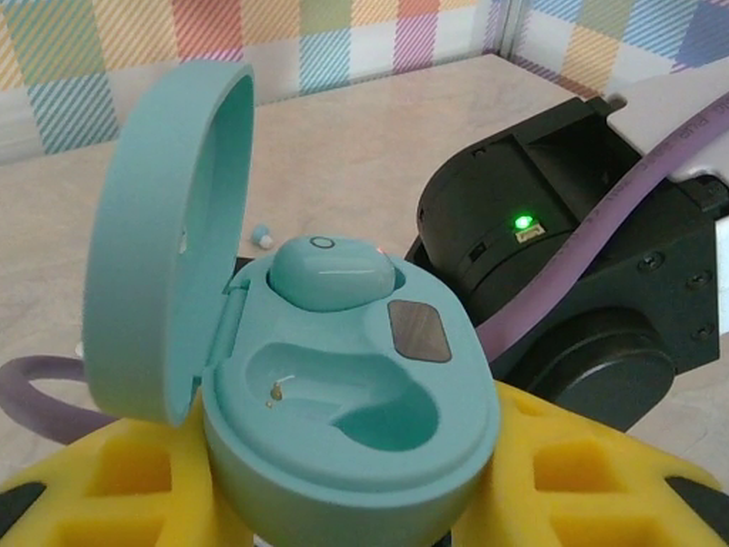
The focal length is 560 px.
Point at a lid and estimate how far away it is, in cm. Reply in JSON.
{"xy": [167, 227], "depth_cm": 4.8}
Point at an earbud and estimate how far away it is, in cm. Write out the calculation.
Position in the image: (319, 272)
Opposite edges: (269, 274), (395, 274)
Span in the image = 395 - 269 = 126 px
Physical span ≈ 2.1 cm
Depth = focal length × physical span / span in the image = 560 × 2.1 / 126 = 9.3 cm
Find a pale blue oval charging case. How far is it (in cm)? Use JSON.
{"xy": [332, 358], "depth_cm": 7.8}
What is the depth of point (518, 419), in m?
0.072
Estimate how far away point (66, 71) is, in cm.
62.4
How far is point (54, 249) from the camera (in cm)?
51.5
